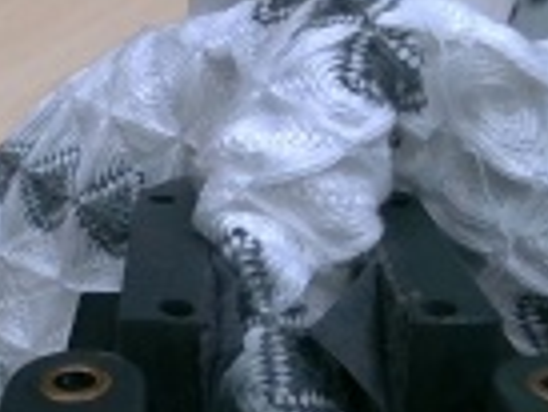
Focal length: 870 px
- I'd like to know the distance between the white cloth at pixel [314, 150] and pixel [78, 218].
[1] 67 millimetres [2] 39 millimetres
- 2
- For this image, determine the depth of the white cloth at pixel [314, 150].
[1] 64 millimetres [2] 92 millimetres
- 2
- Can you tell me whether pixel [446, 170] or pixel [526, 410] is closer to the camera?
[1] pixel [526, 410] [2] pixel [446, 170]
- 1
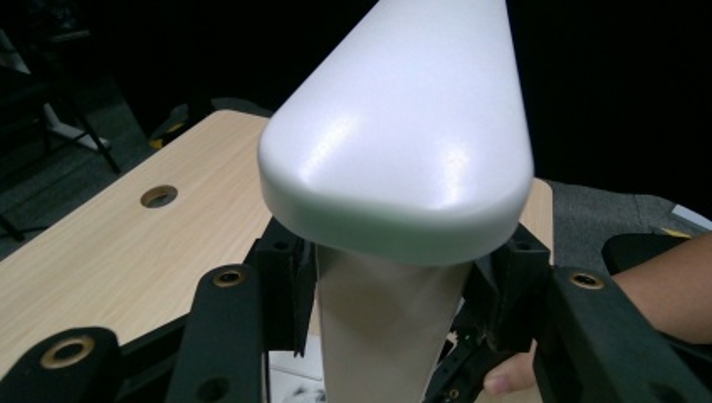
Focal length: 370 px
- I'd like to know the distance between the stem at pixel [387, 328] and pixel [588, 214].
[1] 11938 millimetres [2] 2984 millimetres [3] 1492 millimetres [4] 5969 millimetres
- 3
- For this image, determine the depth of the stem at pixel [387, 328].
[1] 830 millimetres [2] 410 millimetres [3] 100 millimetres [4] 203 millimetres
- 3
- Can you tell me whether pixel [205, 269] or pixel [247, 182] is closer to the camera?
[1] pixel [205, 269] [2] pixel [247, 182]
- 1
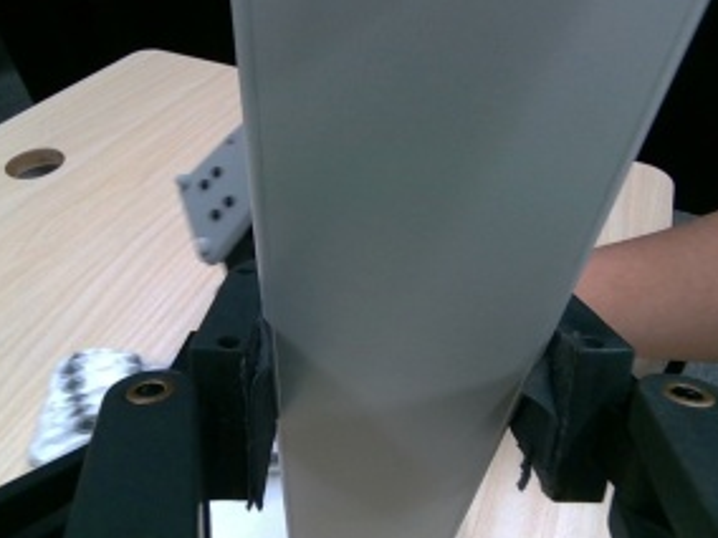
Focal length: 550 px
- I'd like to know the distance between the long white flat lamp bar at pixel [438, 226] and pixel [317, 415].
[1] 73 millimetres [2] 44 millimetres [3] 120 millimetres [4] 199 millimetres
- 2
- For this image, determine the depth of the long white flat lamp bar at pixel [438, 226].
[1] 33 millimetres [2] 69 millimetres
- 2
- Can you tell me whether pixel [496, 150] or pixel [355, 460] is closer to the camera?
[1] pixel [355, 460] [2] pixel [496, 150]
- 2
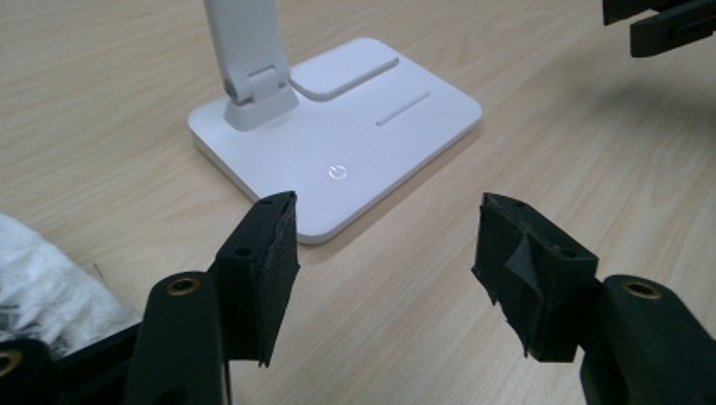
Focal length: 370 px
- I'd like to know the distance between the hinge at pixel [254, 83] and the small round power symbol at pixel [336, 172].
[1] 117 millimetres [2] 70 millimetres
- 2
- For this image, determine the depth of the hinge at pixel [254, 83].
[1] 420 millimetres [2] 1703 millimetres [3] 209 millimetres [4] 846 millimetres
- 3
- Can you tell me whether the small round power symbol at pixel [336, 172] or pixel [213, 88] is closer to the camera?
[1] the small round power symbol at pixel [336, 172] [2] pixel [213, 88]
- 1
